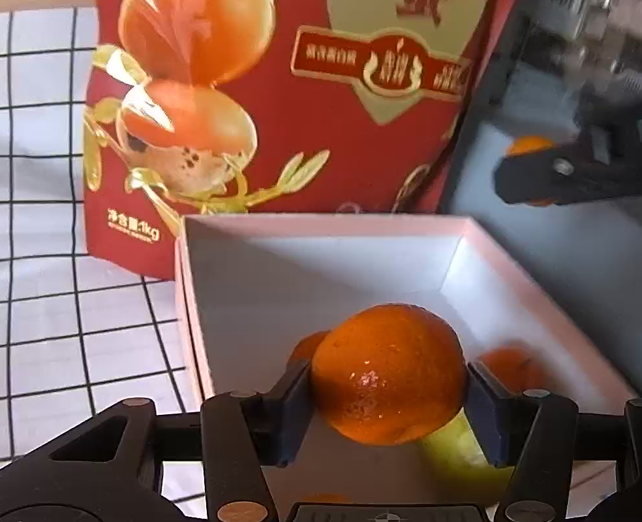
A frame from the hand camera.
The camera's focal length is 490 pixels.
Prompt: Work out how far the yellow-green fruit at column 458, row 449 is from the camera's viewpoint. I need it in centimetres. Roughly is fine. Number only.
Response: 19

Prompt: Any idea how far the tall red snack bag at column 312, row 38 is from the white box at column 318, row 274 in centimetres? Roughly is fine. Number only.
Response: 14

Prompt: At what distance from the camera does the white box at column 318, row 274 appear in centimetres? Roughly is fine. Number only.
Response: 31

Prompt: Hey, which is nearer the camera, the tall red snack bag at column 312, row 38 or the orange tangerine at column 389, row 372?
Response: orange tangerine

